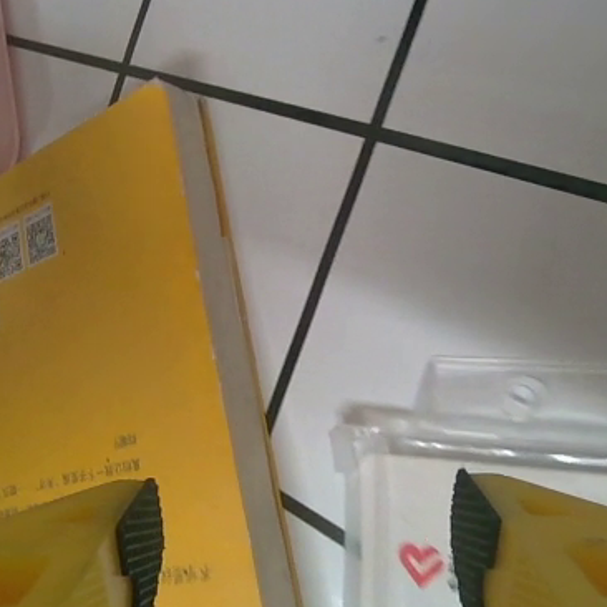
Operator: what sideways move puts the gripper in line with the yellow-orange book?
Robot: 6.5 centimeters to the left
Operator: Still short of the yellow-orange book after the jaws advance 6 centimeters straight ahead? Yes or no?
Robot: Yes
